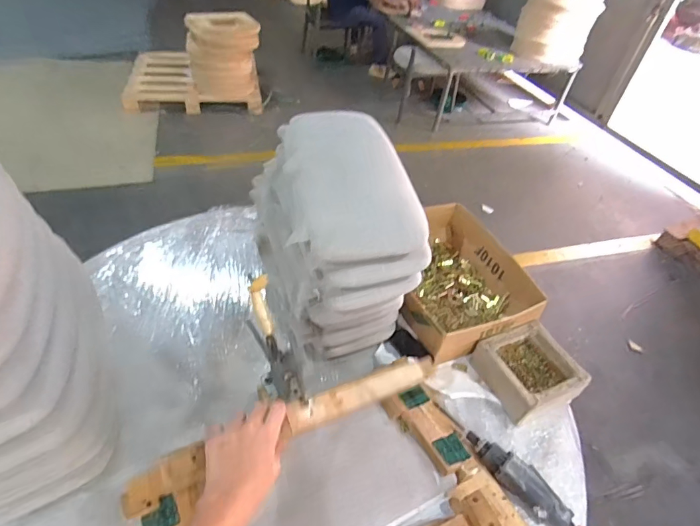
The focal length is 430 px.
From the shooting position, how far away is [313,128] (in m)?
0.876

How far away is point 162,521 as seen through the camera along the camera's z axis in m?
0.619

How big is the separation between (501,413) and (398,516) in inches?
12.72

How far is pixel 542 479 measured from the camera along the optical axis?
2.483 ft

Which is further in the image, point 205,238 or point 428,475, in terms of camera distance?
point 205,238

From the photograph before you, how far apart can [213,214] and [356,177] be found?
0.593 metres

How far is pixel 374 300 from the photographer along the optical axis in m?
0.757

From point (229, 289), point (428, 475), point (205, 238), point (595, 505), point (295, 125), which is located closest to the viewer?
point (428, 475)

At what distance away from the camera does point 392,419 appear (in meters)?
0.776

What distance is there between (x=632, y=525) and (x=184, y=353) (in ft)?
4.999

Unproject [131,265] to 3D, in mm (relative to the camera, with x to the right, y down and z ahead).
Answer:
(-534, 6, 1047)

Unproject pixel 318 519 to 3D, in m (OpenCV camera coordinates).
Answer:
(-0.047, 0.385, 0.643)

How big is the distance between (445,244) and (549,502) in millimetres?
682

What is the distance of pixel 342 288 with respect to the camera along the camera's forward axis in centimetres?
70.3

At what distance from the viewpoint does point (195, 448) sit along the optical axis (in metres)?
0.558

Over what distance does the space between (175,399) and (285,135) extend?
568 millimetres

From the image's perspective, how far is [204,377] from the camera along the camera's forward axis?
2.820ft

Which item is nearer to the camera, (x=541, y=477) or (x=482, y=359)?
(x=541, y=477)

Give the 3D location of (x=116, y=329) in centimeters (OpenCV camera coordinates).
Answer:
(-49.7, 14.1, 91.1)

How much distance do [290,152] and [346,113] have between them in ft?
0.551

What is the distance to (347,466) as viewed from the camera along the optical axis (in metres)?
0.688

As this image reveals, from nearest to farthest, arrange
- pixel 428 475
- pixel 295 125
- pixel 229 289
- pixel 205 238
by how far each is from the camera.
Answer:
pixel 428 475 < pixel 295 125 < pixel 229 289 < pixel 205 238

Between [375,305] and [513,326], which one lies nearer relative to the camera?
[375,305]
